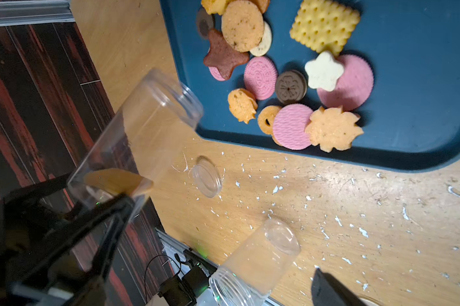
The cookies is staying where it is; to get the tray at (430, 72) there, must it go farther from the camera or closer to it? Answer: farther
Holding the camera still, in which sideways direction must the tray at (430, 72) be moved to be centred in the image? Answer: left
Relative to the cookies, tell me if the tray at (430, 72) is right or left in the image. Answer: right
